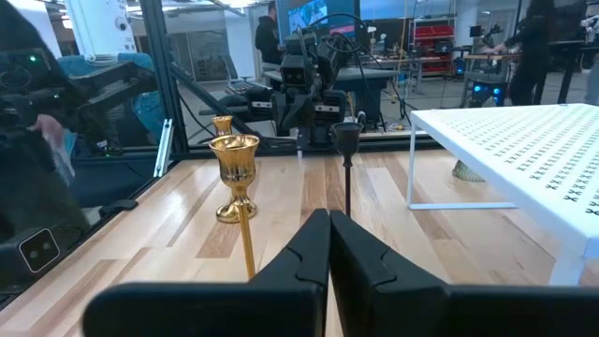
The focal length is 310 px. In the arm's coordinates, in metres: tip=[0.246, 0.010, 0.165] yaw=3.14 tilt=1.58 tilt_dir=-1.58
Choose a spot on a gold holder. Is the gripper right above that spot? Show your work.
Gold holder: at (234, 148)
Going straight down, the gripper lands: below the image
Offset right in the image: about -0.052 m
Offset up in the image: about 0.090 m
Image right, in the arm's axes = (cos(yaw), sin(yaw)) = (cos(3.14), sin(3.14)) = (-1.000, 0.002)
Image up, in the arm's axes = (-sin(yaw), cos(yaw)) = (-0.002, -1.000)
Move = offset right * image right + offset up * image up = -0.052 * (-1.000, 0.002) + 0.090 * (-0.002, -1.000) = (0.052, -0.090) m
Target = tip + move = (0.246, 0.010) + (0.052, -0.090) = (0.298, -0.080) m
Distance to move = sqrt(0.052^2 + (-0.090)^2) = 0.104 m
Lined up (within 0.02 m)? 0.104 >= 0.02, so no
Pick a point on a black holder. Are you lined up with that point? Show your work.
Black holder: at (346, 130)
Going straight down, the gripper lands: below the image
Offset right in the image: about 0.036 m
Offset up in the image: about 0.209 m
Image right, in the arm's axes = (cos(yaw), sin(yaw)) = (cos(3.14), sin(3.14)) = (-1.000, 0.002)
Image up, in the arm's axes = (-sin(yaw), cos(yaw)) = (-0.002, -1.000)
Move = offset right * image right + offset up * image up = 0.036 * (-1.000, 0.002) + 0.209 * (-0.002, -1.000) = (-0.036, -0.209) m
Target = tip + move = (0.246, 0.010) + (-0.036, -0.209) = (0.210, -0.199) m
Distance to move = sqrt((-0.036)^2 + (-0.209)^2) = 0.212 m
Lined up (within 0.02 m)? 0.212 >= 0.02, so no
